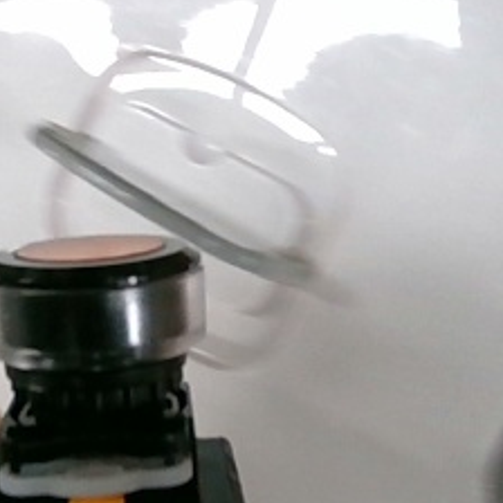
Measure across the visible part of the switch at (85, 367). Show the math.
Actual span ~ 2.6 cm
Edges: (7, 375), (183, 359)
Span in pixels = sqrt((183 - 7)**2 + (375 - 359)**2) = 177 px
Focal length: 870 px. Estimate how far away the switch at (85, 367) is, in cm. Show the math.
Depth = focal length * actual span / span in pixels = 870 * 2.6 / 177 = 12.8 cm
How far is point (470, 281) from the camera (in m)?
0.251
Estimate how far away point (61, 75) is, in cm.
36.2
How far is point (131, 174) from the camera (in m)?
0.335
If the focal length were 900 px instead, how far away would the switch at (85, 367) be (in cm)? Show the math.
Depth = focal length * actual span / span in pixels = 900 * 2.6 / 177 = 13.2 cm
